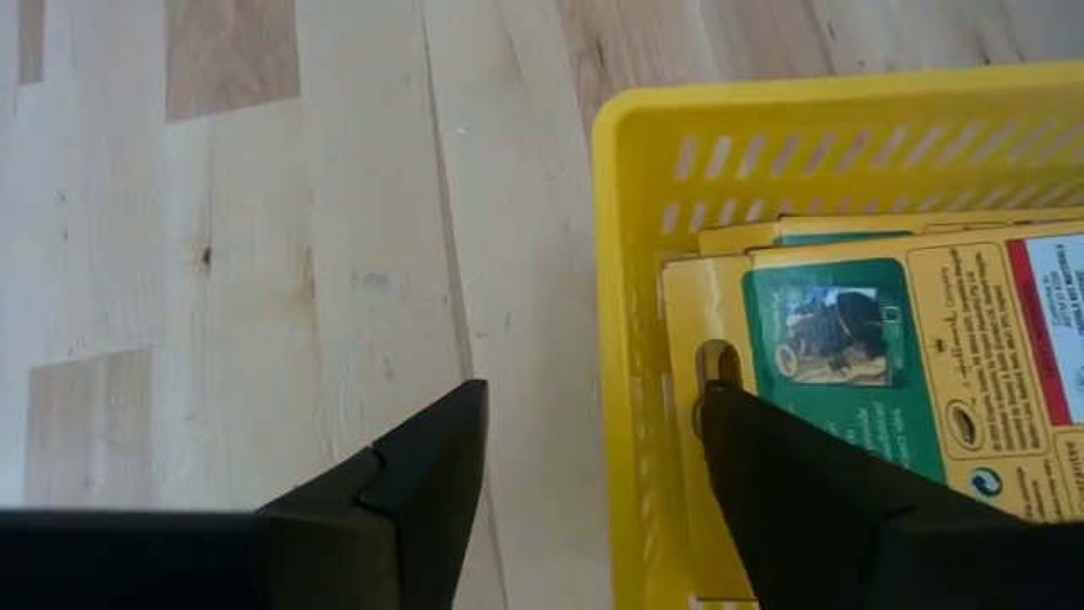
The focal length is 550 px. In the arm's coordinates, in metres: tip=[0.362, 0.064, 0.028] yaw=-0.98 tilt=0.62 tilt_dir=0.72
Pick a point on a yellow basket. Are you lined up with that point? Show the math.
Yellow basket: at (630, 305)
Where the gripper would land if it went straight down: (595, 399)
Gap right in the picture ≈ 0.008 m
Gap up in the picture ≈ 0.017 m
Picture right, in the arm's axes = (cos(yaw), sin(yaw)) = (cos(-0.98), sin(-0.98)) = (0.557, -0.830)
Picture up, in the arm's axes = (-sin(yaw), cos(yaw)) = (0.830, 0.557)
Move = gap right · picture right + gap up · picture up = 0.008 · (0.557, -0.830) + 0.017 · (0.830, 0.557) = (0.019, 0.003) m
New position = tip + move = (0.362, 0.064) + (0.019, 0.003) = (0.381, 0.067) m
Distance to move = √(0.019² + 0.003²) = 0.019 m
Lined up (within 0.02 m)? 0.019 < 0.02, so yes
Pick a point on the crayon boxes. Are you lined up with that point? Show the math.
Crayon boxes: at (881, 354)
Where the gripper would land if it went straight down: (595, 399)
Gap right in the picture ≈ 0.059 m
Gap up in the picture ≈ 0.010 m
Picture right, in the arm's axes = (cos(yaw), sin(yaw)) = (cos(-0.98), sin(-0.98)) = (0.557, -0.830)
Picture up, in the arm's axes = (-sin(yaw), cos(yaw)) = (0.830, 0.557)
Move = gap right · picture right + gap up · picture up = 0.059 · (0.557, -0.830) + 0.010 · (0.830, 0.557) = (0.041, -0.043) m
New position = tip + move = (0.362, 0.064) + (0.041, -0.043) = (0.403, 0.021) m
Distance to move = √(0.041² + (-0.043)²) = 0.059 m
Lined up (within 0.02 m)? 0.059 ≥ 0.02, so no
